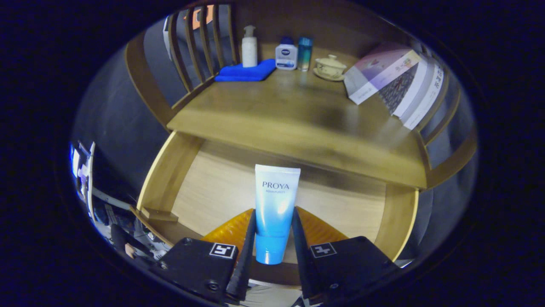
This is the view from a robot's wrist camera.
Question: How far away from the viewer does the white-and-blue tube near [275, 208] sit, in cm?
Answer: 12.3 centimetres

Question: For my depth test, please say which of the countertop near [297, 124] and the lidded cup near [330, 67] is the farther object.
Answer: the lidded cup

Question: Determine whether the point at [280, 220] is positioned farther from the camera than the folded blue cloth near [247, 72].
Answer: no

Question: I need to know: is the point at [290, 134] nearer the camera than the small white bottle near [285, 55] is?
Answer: yes

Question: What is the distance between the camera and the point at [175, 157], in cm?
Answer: 23.0 centimetres

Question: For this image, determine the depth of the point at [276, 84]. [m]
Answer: 0.269 metres

